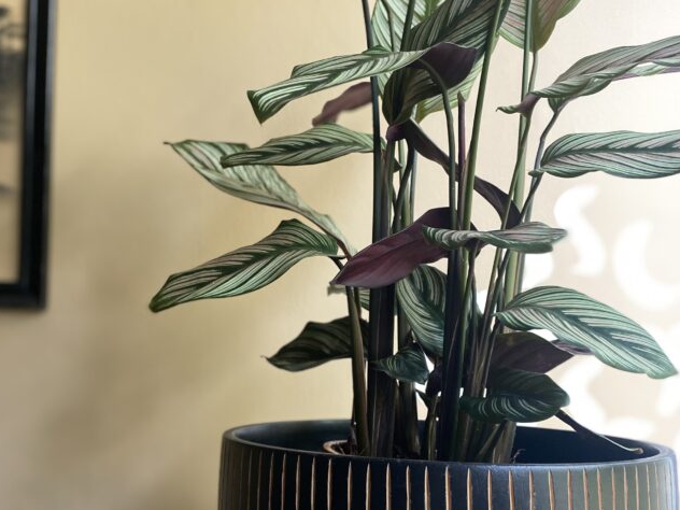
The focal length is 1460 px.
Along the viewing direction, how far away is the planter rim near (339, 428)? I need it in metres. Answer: 0.952
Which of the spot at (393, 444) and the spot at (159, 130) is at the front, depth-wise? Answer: spot at (393, 444)
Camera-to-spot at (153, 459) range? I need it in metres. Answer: 1.106
